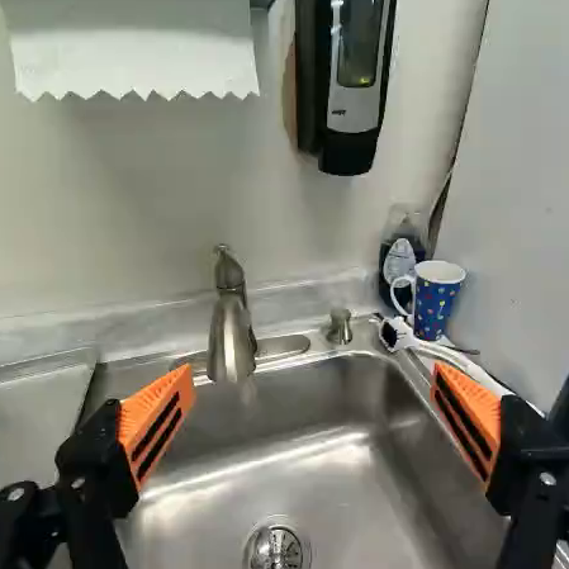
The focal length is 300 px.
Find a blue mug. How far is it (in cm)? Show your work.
Location: (435, 302)
Edges: (391, 282), (452, 307)
Size in the image = √((452 − 391)² + (307 − 282)²) = 66 px
True size ≈ 12.2 cm
Depth = focal length × true size / size in the image = 300 × 12.2 / 66 = 55.5 cm
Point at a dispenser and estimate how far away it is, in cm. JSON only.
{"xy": [351, 79], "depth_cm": 40.1}
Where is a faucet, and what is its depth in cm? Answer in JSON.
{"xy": [232, 327], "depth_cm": 33.0}
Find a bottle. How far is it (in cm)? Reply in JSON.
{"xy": [401, 257], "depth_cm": 59.4}
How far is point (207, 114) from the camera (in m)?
0.45
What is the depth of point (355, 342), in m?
0.61
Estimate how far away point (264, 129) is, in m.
0.48
